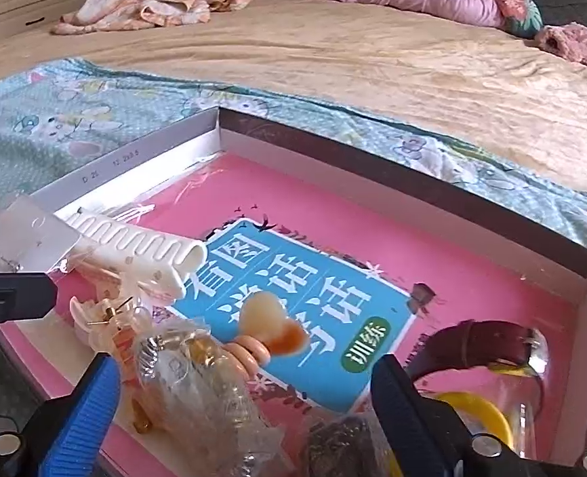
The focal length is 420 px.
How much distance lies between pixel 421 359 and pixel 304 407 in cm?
5.7

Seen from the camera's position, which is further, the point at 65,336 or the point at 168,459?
the point at 65,336

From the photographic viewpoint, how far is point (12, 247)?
15.7cm

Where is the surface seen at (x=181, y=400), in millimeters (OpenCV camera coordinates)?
(-38, 56, 132)

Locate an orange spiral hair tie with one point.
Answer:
(261, 338)

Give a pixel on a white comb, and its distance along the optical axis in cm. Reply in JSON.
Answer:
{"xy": [140, 242], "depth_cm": 18.1}

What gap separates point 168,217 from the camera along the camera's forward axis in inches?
10.17

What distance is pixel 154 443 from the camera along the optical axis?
0.462 feet

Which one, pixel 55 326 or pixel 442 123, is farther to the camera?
pixel 442 123

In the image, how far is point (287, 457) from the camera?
130 mm

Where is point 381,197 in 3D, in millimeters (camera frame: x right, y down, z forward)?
(58, -27, 269)

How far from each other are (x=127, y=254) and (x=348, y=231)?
136 millimetres

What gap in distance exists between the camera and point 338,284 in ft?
0.708

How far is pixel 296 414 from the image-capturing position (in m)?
0.159

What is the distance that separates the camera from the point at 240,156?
32.0 centimetres

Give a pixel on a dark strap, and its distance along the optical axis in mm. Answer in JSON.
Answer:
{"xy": [478, 338], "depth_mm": 113}

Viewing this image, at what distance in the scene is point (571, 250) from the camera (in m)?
0.209

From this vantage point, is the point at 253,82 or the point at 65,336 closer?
the point at 65,336

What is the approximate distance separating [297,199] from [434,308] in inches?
4.66

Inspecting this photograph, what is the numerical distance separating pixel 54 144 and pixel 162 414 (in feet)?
0.904
